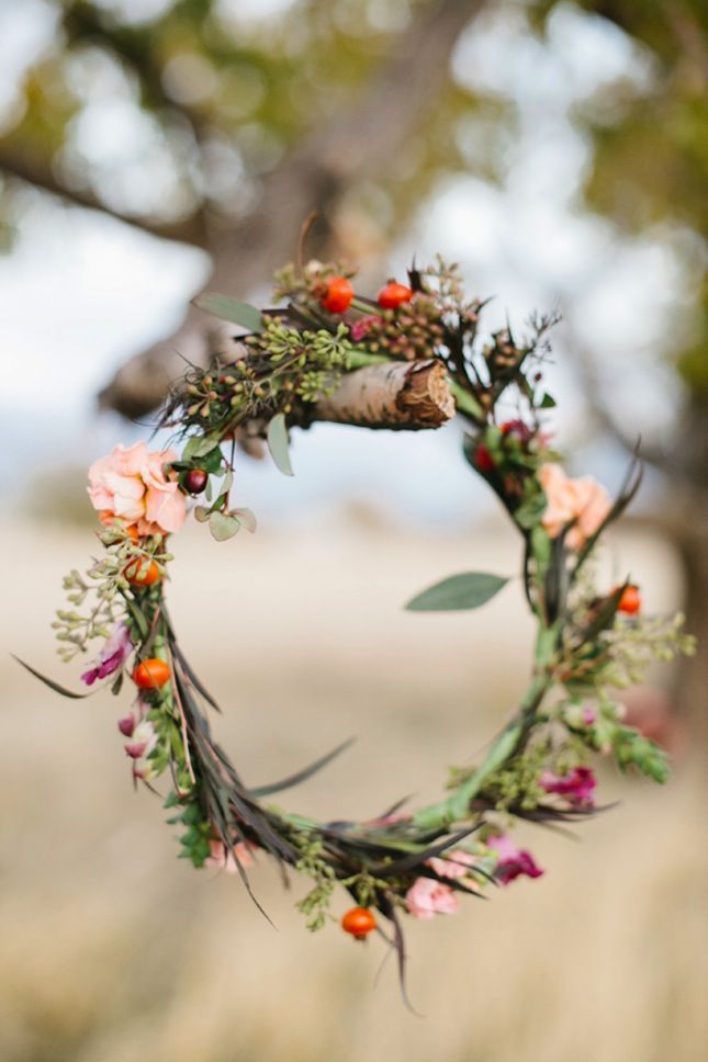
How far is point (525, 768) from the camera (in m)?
1.06
